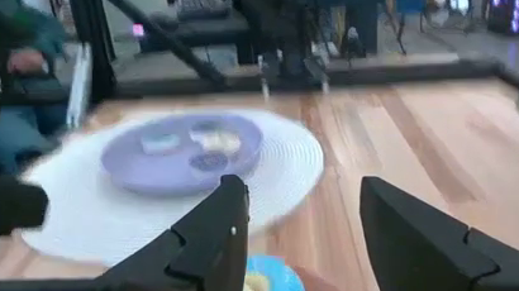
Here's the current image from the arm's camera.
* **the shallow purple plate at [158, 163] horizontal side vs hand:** left
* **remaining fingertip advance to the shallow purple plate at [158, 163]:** 35.6 centimeters
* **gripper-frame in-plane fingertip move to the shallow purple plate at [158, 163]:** 14.2 centimeters left and 16.9 centimeters down
